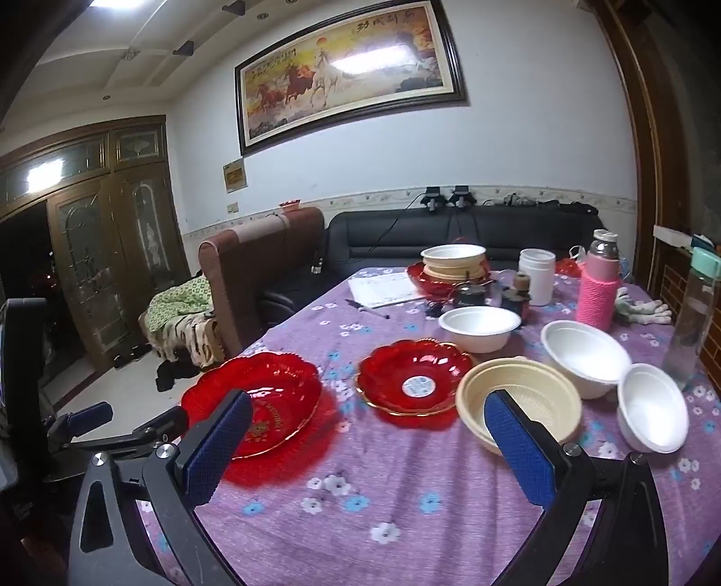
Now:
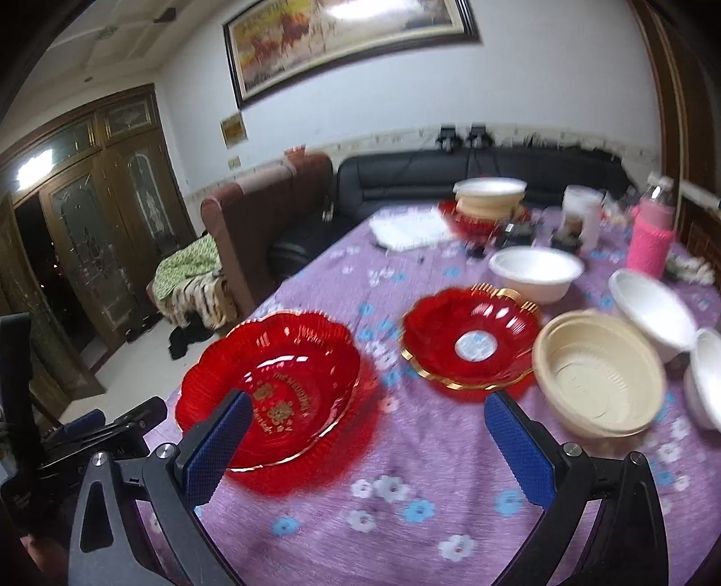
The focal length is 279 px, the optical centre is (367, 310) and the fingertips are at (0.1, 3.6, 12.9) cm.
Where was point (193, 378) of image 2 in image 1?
[190, 395]
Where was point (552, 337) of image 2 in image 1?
[476, 379]
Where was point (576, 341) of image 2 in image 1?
[503, 382]
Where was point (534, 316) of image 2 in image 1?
[470, 363]
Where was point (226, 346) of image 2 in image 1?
[218, 374]
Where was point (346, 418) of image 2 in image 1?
[309, 433]
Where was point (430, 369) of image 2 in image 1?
[376, 402]
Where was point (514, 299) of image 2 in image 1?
[455, 349]
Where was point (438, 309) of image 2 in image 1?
[390, 357]
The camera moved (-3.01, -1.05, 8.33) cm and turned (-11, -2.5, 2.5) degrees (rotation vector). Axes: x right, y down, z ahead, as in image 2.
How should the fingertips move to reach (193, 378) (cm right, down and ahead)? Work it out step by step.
Same point in image 1: (190, 395)
Lens distortion: too large to triangulate
Depth by eye ≈ 25.4 cm
Right of the camera ≈ -19.0 cm
Down from the camera ≈ 7.4 cm
From the fingertips = (right, down, depth) - fingertips = (-19.0, 7.4, 25.4) - (0.1, 3.6, 12.9) = (-19.1, 3.8, 12.5) cm
Would the fingertips close on that exact spot? no
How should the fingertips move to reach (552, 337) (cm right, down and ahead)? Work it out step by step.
Same point in image 1: (476, 379)
Lens distortion: too large to triangulate
Depth by eye ≈ 23.3 cm
Right of the camera ≈ 18.5 cm
Down from the camera ≈ 2.7 cm
From the fingertips = (right, down, depth) - fingertips = (18.5, 2.7, 23.3) - (0.1, 3.6, 12.9) = (18.4, -0.9, 10.4) cm
Would the fingertips close on that exact spot? no
